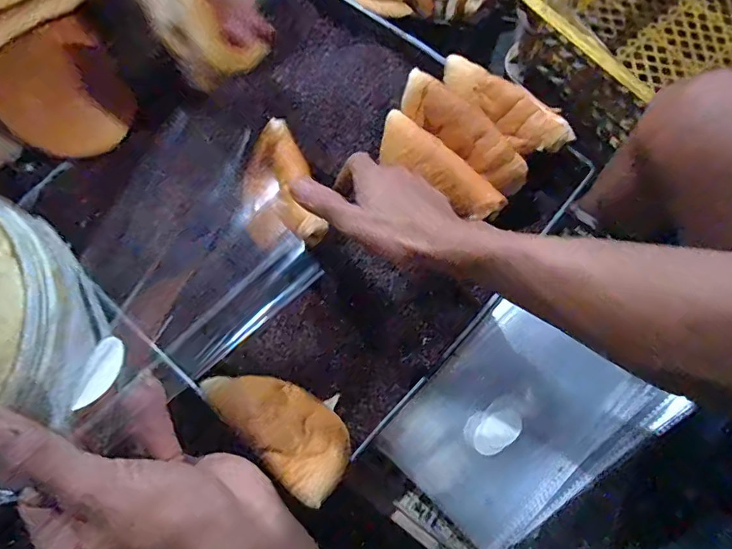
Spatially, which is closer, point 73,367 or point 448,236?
point 448,236

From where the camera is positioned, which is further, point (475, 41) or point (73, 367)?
point (475, 41)

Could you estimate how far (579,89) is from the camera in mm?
642

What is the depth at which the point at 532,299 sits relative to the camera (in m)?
0.319

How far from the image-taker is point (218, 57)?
439 mm

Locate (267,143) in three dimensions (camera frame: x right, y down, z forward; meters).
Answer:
(-0.092, -0.122, 0.478)

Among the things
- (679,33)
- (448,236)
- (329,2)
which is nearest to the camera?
(448,236)

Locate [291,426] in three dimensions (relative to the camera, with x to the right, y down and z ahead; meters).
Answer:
(-0.064, 0.133, 0.427)

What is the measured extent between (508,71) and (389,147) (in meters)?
0.361

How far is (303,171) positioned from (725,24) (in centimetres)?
71.7

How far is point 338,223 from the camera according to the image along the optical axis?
36.8 cm

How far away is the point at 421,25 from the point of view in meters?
0.892

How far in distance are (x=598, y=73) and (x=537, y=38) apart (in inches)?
4.44

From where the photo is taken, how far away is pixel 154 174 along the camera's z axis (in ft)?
1.795

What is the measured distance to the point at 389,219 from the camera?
1.203 ft

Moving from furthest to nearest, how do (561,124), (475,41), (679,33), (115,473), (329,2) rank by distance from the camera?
(475,41)
(679,33)
(329,2)
(561,124)
(115,473)

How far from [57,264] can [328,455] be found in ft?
1.005

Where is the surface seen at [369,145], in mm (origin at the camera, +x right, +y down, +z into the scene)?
(5, -141, 555)

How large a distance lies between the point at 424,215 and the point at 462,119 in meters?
0.180

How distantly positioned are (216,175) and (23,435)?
362 mm

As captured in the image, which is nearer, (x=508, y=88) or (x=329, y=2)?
(x=508, y=88)

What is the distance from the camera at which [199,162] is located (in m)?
0.542

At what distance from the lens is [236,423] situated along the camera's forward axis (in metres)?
0.424
